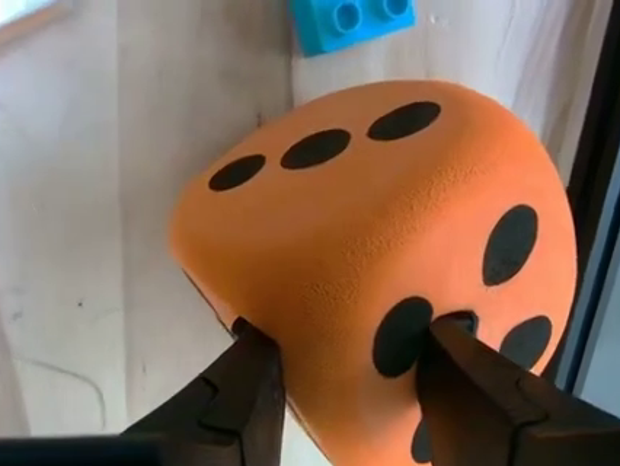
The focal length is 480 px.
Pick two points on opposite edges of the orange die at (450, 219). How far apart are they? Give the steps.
Physical size ≈ 6.8 cm
Opposite edges: (281, 349), (544, 148)
Apparent size = √((544 − 281)² + (349 − 148)²) = 331 px
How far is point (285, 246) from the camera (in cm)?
9.2
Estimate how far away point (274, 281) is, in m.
0.090
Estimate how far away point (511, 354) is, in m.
0.111
